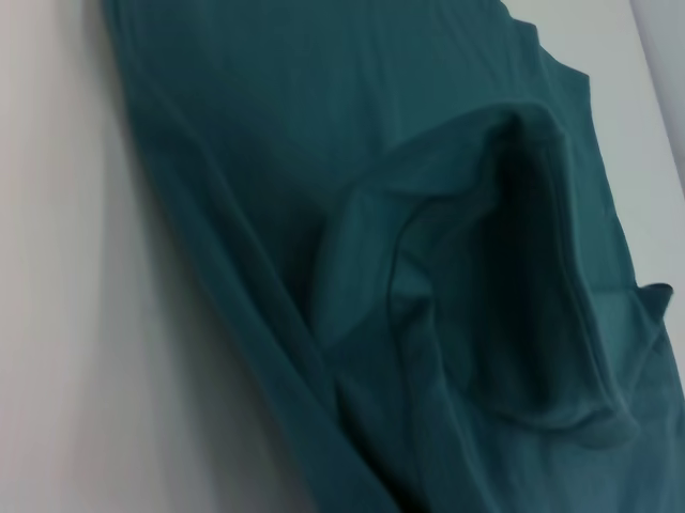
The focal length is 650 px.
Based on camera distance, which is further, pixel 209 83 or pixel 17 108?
pixel 209 83

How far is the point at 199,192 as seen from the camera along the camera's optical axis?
0.767 ft

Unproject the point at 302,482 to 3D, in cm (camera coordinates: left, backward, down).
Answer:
(1.2, -23.2, 7.9)

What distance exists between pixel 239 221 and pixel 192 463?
0.283ft

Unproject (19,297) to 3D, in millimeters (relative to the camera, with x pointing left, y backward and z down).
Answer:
(86, -178, 10)

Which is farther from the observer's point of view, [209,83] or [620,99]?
[620,99]

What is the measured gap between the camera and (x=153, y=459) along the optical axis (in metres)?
0.19

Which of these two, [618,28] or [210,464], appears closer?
[210,464]

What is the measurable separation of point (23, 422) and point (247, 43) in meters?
0.18

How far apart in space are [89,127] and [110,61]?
0.100 feet

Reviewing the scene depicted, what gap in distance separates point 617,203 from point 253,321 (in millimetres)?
510

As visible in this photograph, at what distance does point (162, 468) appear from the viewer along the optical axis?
0.19m

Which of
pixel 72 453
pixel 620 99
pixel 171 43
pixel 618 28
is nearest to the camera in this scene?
pixel 72 453

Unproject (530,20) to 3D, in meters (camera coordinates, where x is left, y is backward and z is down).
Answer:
(-0.180, -0.611, -0.223)

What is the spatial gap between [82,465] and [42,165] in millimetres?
88

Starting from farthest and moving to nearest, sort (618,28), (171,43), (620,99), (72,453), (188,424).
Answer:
(618,28)
(620,99)
(171,43)
(188,424)
(72,453)

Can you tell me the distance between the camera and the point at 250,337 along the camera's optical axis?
230 mm

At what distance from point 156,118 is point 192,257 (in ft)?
0.17

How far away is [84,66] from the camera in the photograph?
218 millimetres

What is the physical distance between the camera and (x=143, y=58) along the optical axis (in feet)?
0.77

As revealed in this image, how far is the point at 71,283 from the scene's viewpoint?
0.19 m

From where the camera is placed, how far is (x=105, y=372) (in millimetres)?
190

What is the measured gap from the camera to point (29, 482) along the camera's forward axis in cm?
16.5
